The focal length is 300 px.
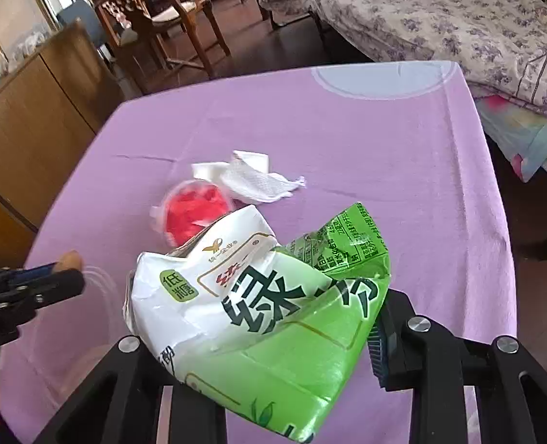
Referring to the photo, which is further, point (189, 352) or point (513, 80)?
point (513, 80)

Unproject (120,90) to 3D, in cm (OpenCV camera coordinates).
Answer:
(-91.5, -71.6, 143.3)

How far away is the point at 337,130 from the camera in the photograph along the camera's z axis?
0.734 ft

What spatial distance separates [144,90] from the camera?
1.348m

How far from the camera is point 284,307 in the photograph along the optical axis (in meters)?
0.082

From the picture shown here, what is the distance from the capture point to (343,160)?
206mm

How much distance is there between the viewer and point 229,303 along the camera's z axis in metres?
0.083

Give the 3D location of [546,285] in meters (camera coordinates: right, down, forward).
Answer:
(0.624, 0.173, 0.467)

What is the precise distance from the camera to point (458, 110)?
0.195m

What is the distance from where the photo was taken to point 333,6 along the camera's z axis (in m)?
0.795

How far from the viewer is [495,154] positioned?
67.8cm

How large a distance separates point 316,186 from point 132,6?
1299 millimetres

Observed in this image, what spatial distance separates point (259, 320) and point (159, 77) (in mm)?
2003

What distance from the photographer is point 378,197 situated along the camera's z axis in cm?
18.1

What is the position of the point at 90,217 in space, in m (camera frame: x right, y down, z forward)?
(-0.199, 0.000, 0.278)

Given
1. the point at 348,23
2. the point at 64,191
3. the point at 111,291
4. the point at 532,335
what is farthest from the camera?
the point at 348,23

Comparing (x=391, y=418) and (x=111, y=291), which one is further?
(x=111, y=291)

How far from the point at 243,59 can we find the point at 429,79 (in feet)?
4.858

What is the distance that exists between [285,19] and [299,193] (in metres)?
1.864

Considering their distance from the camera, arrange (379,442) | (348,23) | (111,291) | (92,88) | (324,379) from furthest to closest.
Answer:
(92,88), (348,23), (111,291), (379,442), (324,379)

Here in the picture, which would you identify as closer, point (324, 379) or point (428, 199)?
point (324, 379)

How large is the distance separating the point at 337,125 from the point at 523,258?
25.19 inches

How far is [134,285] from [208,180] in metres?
0.118
